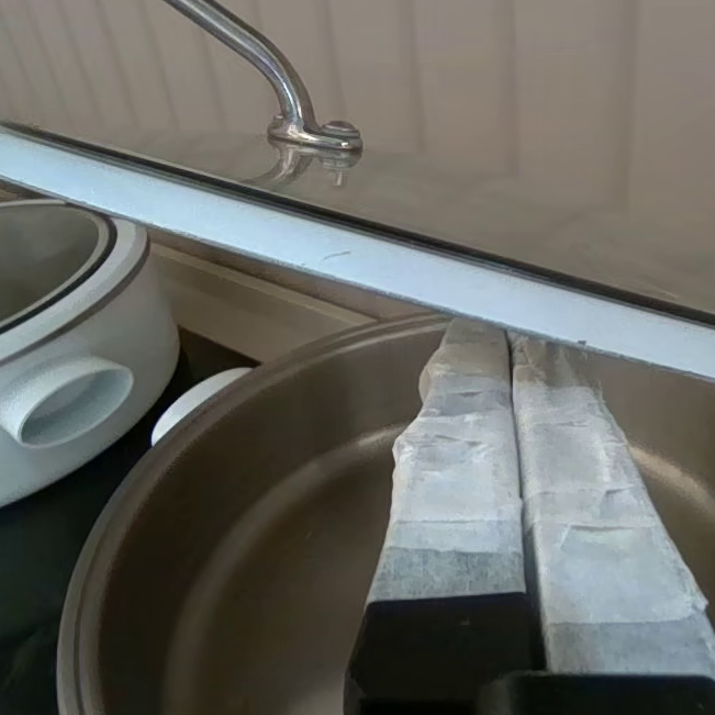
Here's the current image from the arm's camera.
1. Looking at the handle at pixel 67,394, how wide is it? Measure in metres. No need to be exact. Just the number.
0.05
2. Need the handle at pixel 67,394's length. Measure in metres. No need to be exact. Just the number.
0.08
